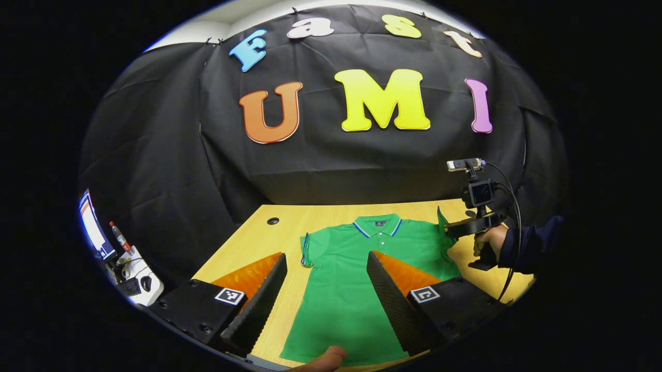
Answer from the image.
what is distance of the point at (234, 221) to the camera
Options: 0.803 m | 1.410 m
0.803 m

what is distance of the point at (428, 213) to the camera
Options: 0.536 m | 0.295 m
0.536 m

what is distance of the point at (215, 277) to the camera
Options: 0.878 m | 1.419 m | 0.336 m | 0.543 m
0.336 m

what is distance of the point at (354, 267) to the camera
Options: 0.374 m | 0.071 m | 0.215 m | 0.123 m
0.374 m

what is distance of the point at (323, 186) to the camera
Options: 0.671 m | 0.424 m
0.671 m

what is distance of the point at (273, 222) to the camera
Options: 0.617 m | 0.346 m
0.617 m

